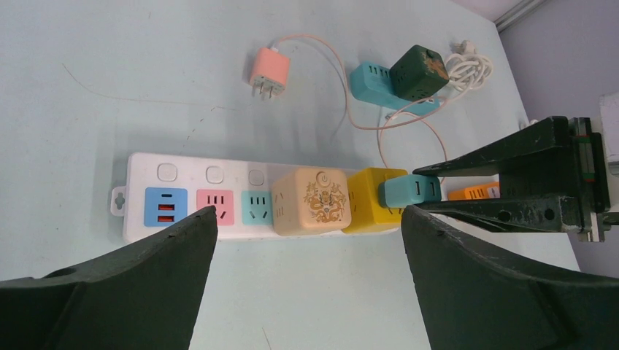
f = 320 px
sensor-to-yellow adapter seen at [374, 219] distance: 30.5 cm.
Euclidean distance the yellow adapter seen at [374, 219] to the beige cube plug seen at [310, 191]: 7.4 cm.
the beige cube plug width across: 7.3 cm.
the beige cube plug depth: 27.6 cm.
